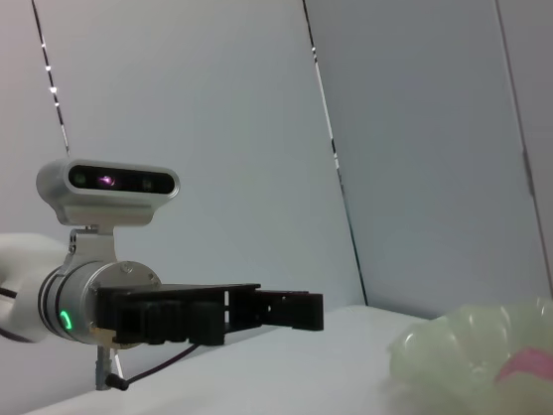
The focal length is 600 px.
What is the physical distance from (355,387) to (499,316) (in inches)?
6.57

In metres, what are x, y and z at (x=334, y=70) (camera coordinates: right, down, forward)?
(0.090, -0.215, 0.943)

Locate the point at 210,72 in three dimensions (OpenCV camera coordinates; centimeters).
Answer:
(-10.0, -20.7, 92.4)

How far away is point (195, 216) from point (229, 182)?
0.08 m

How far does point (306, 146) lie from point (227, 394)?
0.43 metres

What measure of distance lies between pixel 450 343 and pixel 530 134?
8.88 inches

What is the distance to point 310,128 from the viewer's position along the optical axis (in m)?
0.98

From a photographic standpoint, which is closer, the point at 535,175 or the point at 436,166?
the point at 535,175

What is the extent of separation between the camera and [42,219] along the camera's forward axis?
828mm

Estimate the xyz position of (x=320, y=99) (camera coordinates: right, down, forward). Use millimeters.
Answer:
(72, -178, 991)

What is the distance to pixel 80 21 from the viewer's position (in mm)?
857

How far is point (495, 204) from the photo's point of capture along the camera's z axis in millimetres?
675

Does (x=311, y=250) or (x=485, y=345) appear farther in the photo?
(x=311, y=250)

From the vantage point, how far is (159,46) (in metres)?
0.90

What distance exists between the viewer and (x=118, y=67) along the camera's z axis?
0.87m

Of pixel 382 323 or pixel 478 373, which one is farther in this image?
pixel 382 323

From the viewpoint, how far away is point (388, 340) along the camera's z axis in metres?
0.78

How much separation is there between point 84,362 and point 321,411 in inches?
15.56

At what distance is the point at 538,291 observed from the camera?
2.126 feet

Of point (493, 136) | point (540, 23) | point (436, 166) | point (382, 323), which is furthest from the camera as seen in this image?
point (382, 323)

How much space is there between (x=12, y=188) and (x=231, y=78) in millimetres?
354

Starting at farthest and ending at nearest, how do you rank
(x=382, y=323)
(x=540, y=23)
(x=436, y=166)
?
1. (x=382, y=323)
2. (x=436, y=166)
3. (x=540, y=23)

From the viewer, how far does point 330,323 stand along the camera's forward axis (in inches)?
36.10
